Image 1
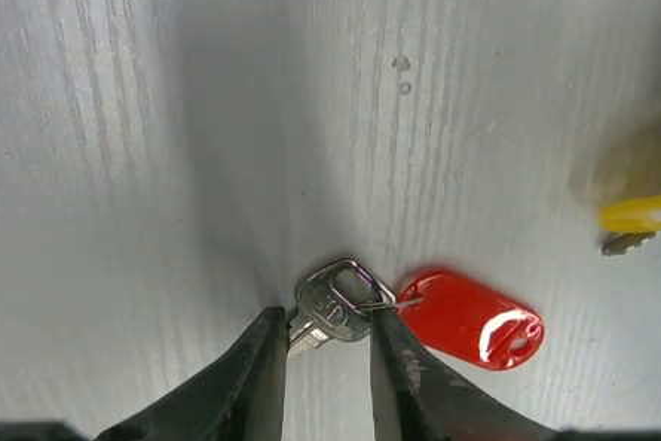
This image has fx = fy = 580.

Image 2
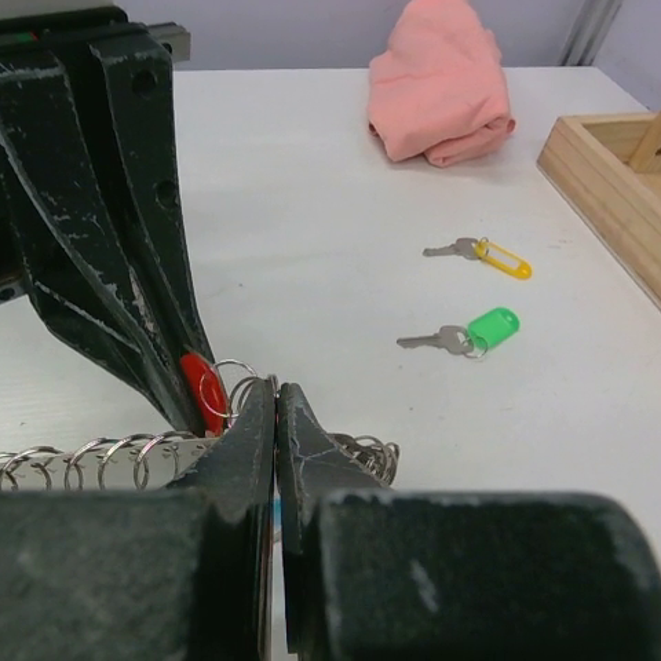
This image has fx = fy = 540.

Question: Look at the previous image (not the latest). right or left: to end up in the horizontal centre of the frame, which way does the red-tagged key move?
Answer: left

